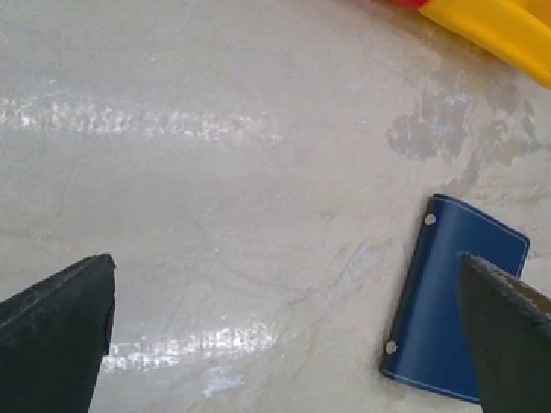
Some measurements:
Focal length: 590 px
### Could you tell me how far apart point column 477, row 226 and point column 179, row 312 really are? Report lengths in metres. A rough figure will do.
Roughly 0.17 m.

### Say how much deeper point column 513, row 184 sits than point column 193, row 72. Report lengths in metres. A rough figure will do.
Roughly 0.11 m.

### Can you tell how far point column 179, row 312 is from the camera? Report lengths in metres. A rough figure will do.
Roughly 0.27 m.

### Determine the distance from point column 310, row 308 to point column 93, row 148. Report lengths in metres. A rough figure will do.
Roughly 0.13 m.

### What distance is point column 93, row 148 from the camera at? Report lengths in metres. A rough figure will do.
Roughly 0.24 m.

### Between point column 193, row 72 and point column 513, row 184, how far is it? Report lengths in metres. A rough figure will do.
Roughly 0.22 m.

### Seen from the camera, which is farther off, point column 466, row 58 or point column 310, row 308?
Point column 466, row 58.

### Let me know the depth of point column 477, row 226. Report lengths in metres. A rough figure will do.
Roughly 0.33 m.

